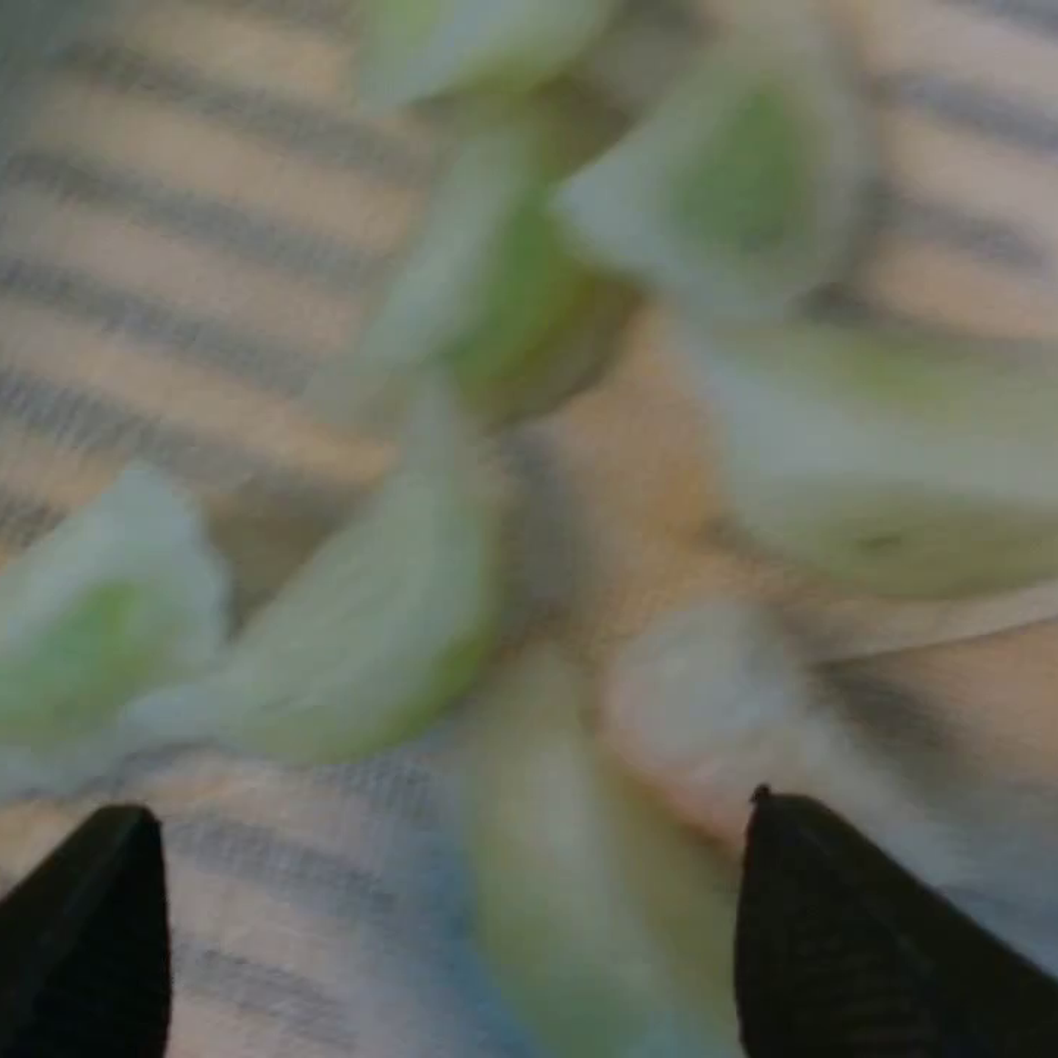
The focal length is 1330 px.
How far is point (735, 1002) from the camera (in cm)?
12.1
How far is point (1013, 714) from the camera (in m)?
0.144
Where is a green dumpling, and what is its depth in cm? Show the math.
Pixel: (569, 866)
Edge pixels: (469, 872), (702, 842)
Apparent span = sqrt((702 - 469)^2 + (872 - 842)^2) = 235 px
Real span: about 2.5 cm
Distance from the camera = focal length * real span / apparent span = 1330 * 2.5 / 235 = 14.1 cm
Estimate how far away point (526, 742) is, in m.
0.138
